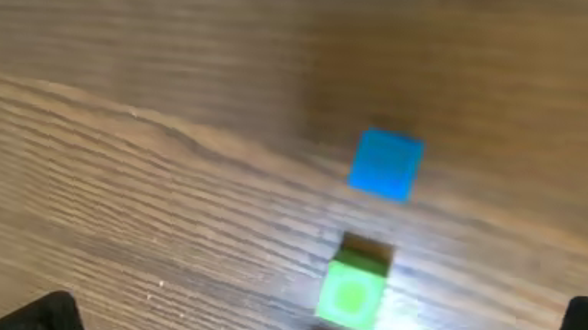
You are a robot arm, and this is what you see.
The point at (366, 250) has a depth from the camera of 0.242 m.
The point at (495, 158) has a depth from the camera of 0.233 m.
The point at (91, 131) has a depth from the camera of 0.280 m.
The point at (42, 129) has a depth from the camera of 0.287 m.
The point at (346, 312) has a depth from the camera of 0.223 m.
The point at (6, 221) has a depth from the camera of 0.290 m.
